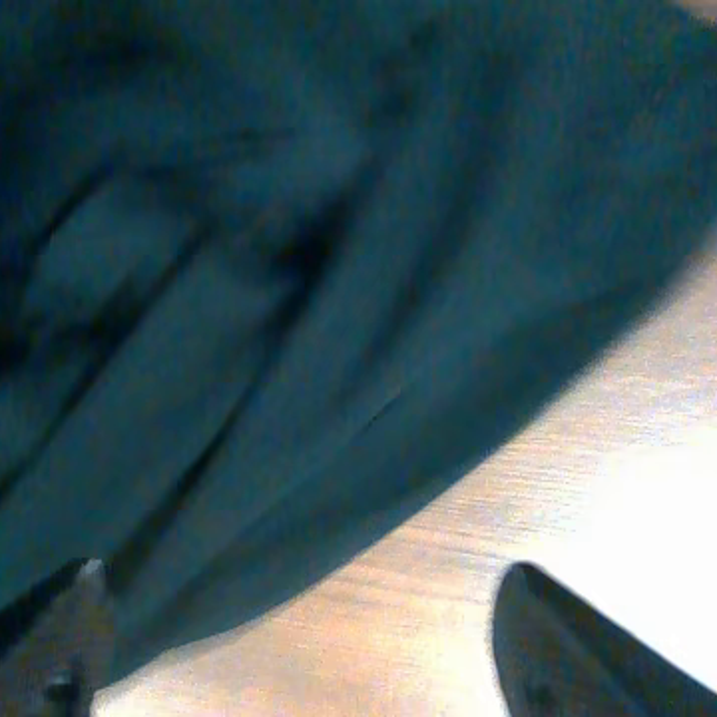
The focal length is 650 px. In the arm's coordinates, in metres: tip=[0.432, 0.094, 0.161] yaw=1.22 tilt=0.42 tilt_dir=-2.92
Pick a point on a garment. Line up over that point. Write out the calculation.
Garment: pixel (279, 230)
Going straight down, the gripper lands at: (397, 419)
Gap right in the image ~ -0.045 m
Gap up in the image ~ 0.072 m
Image right, in the arm's axes = (cos(yaw), sin(yaw)) = (cos(1.22), sin(1.22)) = (0.344, 0.939)
Image up, in the arm's axes = (-sin(yaw), cos(yaw)) = (-0.939, 0.344)
Move = gap right * image right + gap up * image up = -0.045 * (0.344, 0.939) + 0.072 * (-0.939, 0.344) = (-0.083, -0.017) m
Target = tip + move = (0.432, 0.094) + (-0.083, -0.017) = (0.349, 0.077) m
Distance to move = sqrt((-0.083)**2 + (-0.017)**2) = 0.085 m
Lined up before moving (within 0.02 m)? 0.085 >= 0.02, so no
